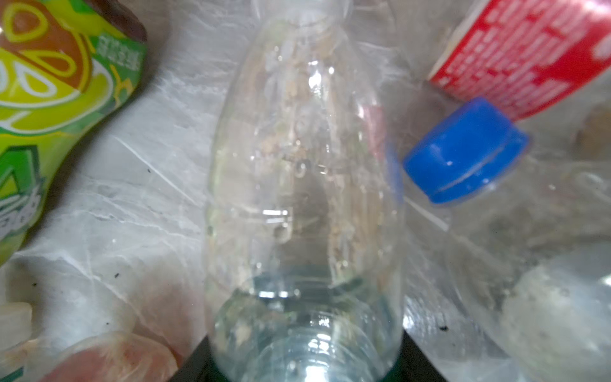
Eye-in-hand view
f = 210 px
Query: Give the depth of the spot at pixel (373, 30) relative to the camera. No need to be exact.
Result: 0.11m
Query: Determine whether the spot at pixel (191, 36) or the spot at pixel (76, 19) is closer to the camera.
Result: the spot at pixel (76, 19)
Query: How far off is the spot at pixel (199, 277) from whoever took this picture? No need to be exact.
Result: 0.12m
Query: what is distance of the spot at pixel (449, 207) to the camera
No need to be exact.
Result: 0.10m
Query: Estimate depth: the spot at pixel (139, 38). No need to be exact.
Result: 0.10m
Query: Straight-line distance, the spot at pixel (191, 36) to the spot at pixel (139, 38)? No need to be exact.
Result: 0.03m
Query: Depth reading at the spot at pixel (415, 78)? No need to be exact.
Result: 0.10m
